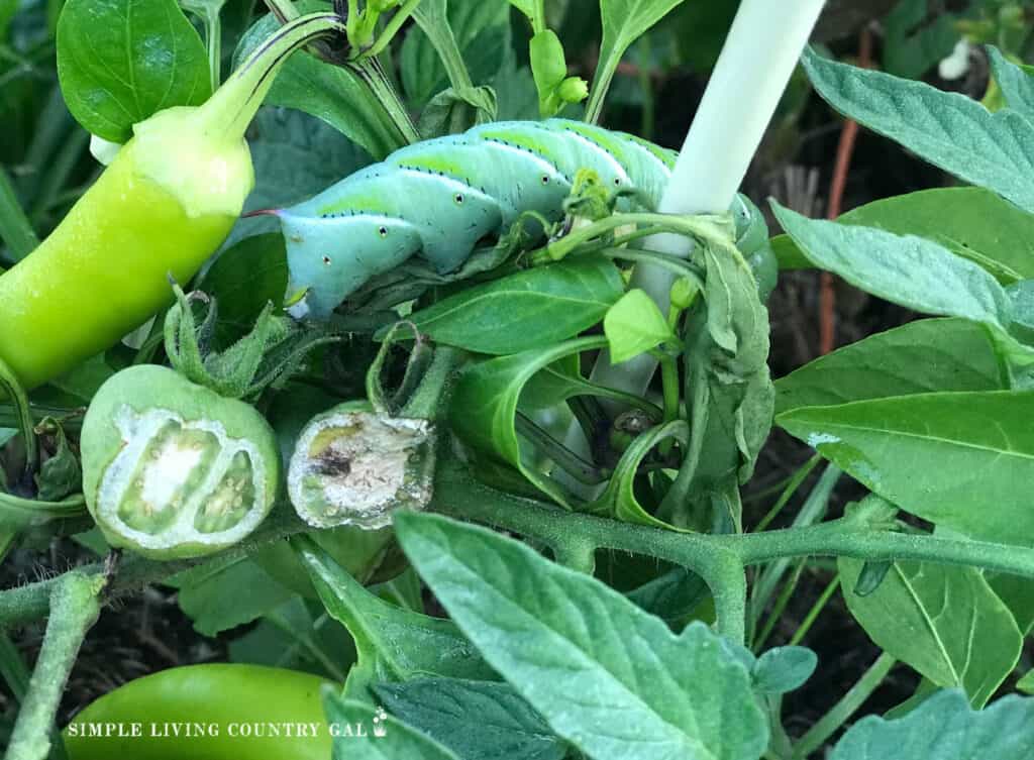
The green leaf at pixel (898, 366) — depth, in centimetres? 30.4 cm
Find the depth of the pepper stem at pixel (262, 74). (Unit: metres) 0.272 m
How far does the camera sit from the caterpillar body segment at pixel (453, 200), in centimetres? 28.8 cm
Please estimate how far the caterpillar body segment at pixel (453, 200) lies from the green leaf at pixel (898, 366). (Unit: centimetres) 8.4 cm
